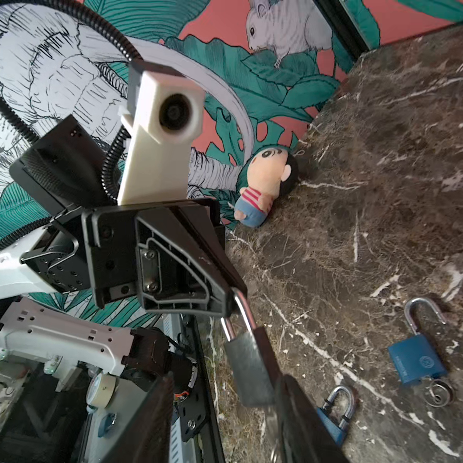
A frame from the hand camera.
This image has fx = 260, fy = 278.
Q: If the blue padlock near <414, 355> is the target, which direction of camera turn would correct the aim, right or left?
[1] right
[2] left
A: 1
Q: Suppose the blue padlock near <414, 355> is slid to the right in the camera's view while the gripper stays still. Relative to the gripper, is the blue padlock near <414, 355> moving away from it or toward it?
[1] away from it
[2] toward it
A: 1
